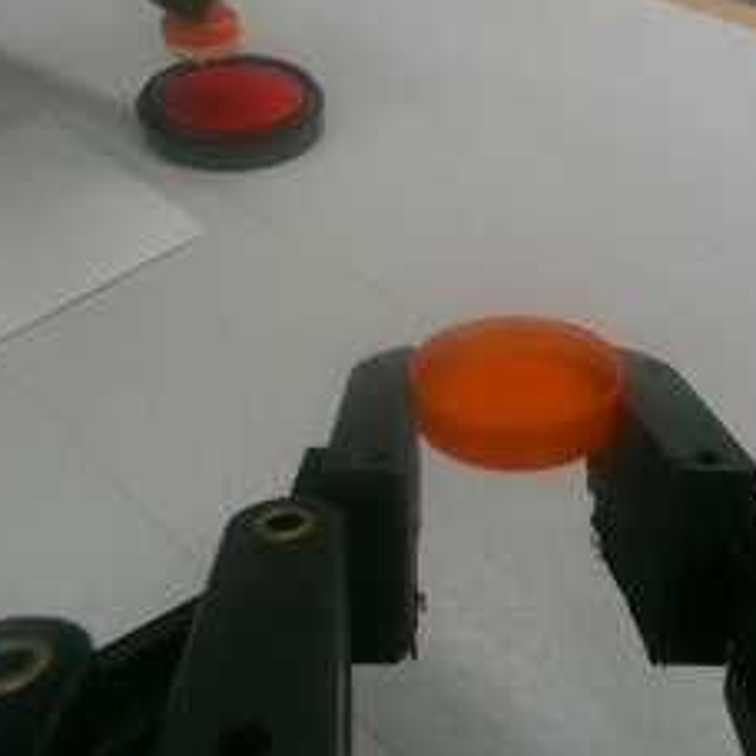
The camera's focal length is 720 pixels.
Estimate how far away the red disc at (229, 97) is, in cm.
26.6
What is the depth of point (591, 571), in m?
0.16
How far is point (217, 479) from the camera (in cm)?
16.9
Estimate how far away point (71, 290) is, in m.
0.21
